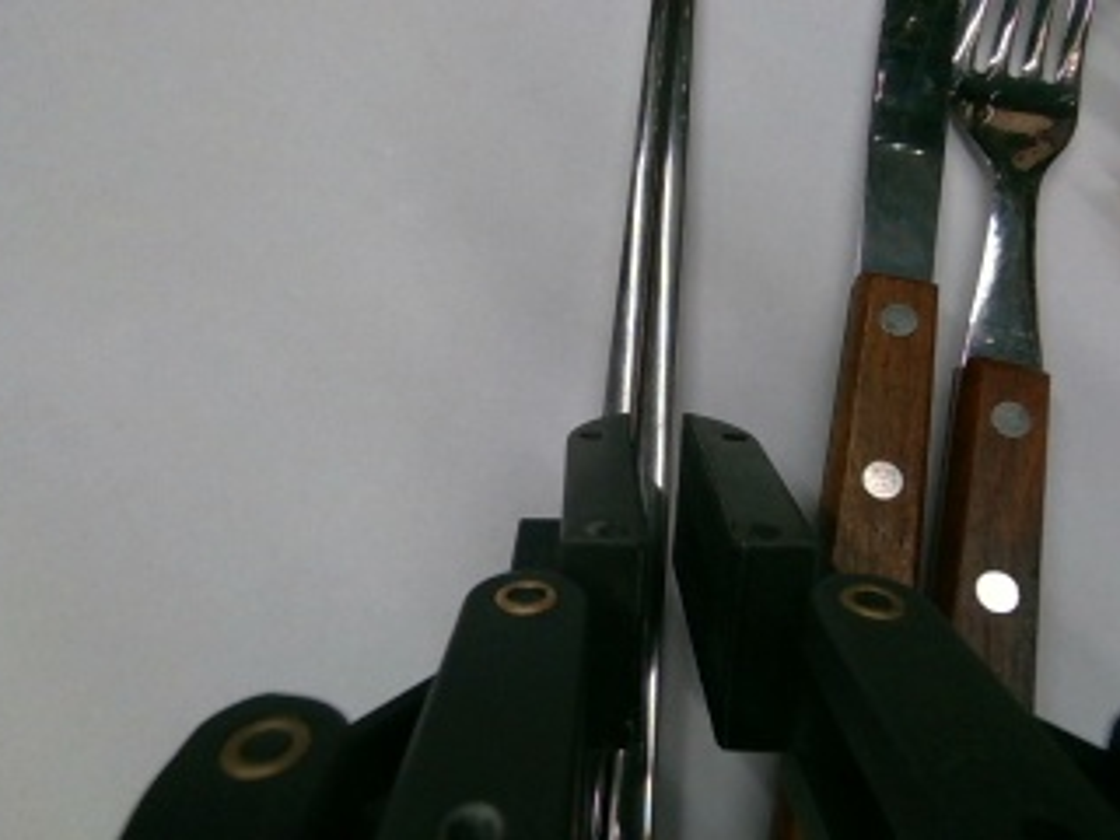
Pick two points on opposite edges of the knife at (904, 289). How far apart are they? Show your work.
Physical size ~ 1.3 cm
Edges: (854, 286), (934, 292)
Size in the image = sqrt((934 - 854)**2 + (292 - 286)**2) = 80 px
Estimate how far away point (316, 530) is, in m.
0.123
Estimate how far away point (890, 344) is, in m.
0.120
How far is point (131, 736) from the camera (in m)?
0.113
